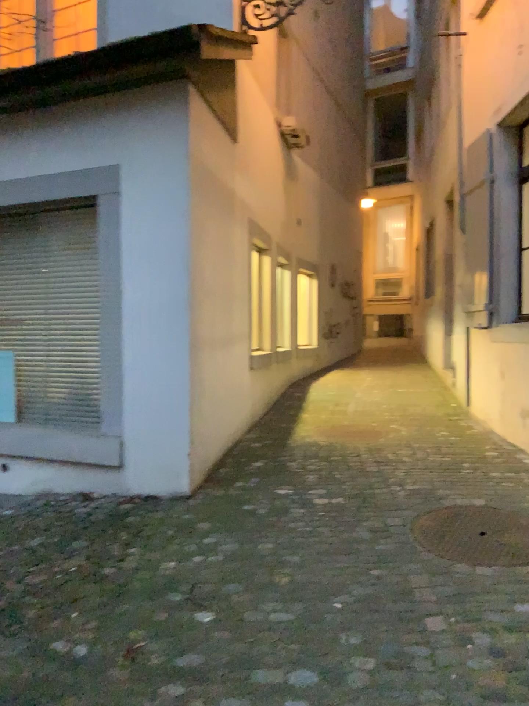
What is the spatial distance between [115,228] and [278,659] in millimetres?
2952

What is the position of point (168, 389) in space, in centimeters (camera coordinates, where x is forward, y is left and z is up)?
(387, 63, -29)

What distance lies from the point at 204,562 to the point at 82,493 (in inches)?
61.9

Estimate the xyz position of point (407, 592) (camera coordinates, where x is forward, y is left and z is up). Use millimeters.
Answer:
(2580, -635, -1089)

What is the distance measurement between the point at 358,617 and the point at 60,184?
11.3 feet

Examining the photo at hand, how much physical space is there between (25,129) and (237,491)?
9.83 ft

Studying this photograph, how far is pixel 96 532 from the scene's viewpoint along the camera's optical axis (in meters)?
3.41

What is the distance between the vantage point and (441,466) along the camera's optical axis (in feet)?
13.8

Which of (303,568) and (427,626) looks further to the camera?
(303,568)

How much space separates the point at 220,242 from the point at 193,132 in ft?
2.72

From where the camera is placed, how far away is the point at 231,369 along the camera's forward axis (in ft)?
15.6

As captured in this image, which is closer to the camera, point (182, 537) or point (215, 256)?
point (182, 537)

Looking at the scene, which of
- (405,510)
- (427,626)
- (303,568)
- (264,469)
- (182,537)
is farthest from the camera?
(264,469)

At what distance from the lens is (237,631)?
2.36 meters

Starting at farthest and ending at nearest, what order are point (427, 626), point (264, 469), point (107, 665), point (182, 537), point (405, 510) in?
point (264, 469), point (405, 510), point (182, 537), point (427, 626), point (107, 665)

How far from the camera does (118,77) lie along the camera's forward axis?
3.85 m

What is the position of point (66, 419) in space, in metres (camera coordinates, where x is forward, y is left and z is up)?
(4.66, 1.57, -0.59)

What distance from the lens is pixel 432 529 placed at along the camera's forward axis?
319 centimetres

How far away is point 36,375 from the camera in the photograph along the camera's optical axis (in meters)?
4.60

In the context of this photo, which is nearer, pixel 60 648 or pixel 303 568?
pixel 60 648

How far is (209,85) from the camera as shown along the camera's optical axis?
14.7 ft

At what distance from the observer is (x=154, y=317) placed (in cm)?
392

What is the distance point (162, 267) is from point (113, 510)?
5.25 feet
